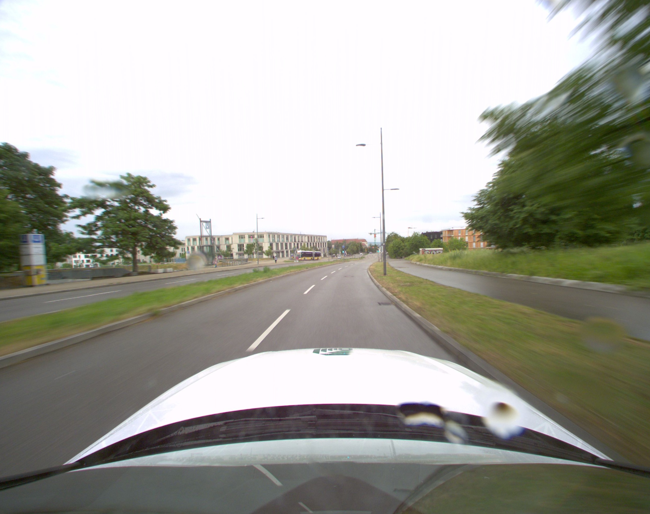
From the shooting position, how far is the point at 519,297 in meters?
7.18

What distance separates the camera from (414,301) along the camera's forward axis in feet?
24.5

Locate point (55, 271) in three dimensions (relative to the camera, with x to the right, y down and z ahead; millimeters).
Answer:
(-29420, 1713, 26108)

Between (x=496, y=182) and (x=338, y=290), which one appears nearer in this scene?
(x=496, y=182)

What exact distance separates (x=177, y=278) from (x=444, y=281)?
20422mm

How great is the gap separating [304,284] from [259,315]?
22.3 ft

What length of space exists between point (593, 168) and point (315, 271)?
72.6ft

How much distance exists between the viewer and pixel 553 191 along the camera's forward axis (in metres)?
2.32

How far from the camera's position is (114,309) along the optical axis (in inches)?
256

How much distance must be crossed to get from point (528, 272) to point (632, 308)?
19.7 feet

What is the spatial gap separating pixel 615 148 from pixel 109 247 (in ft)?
117

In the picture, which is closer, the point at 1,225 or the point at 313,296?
the point at 313,296

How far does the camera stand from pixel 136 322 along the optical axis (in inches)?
224

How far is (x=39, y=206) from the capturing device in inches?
1050

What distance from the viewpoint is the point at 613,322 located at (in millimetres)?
4479

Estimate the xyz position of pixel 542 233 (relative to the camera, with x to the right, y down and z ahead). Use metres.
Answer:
(11.40, -1.17, 13.01)

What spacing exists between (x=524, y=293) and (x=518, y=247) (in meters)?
12.0

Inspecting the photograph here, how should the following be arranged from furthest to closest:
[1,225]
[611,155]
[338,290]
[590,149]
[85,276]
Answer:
[85,276], [1,225], [338,290], [611,155], [590,149]

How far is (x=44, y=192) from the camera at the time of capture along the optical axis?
90.9 ft

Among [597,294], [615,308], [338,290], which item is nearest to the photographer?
[615,308]

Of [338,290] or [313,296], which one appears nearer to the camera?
[313,296]

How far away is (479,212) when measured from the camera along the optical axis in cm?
1451

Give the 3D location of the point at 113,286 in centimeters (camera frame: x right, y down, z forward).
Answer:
(-1327, 191, 1495)
